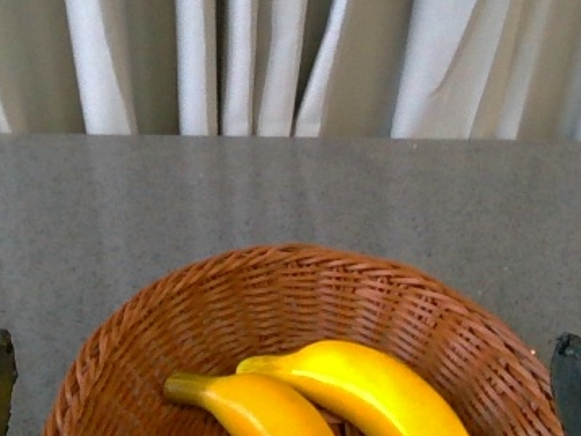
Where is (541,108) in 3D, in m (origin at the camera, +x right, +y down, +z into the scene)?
(0.252, -0.111, 0.678)

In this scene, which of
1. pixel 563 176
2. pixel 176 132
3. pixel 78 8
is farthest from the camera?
pixel 176 132

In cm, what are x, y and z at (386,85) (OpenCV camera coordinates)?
(9.5, -13.3, 65.7)

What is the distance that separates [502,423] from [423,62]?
37.5 cm

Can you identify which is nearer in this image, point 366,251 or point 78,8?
point 366,251

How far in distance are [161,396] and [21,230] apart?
0.783 feet

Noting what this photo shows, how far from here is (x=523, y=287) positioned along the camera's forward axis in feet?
1.599

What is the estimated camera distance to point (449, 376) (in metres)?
0.362

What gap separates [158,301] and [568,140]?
50.8 cm

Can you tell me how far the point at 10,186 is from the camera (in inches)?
22.62

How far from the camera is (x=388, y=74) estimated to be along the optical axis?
0.649m

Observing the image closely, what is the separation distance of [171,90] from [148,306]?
363 mm

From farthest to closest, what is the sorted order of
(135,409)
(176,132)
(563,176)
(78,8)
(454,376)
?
(176,132)
(563,176)
(78,8)
(454,376)
(135,409)

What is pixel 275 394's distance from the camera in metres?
0.324

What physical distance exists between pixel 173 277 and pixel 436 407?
0.516 feet

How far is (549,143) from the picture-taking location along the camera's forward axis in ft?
2.244

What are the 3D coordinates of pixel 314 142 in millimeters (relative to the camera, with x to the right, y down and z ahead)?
(24, -78, 668)

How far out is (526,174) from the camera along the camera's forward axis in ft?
2.064

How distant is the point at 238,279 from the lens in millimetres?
385

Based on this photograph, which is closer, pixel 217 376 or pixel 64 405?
pixel 64 405

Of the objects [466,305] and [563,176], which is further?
[563,176]

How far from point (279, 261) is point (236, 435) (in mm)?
109

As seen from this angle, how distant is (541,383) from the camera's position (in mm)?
324
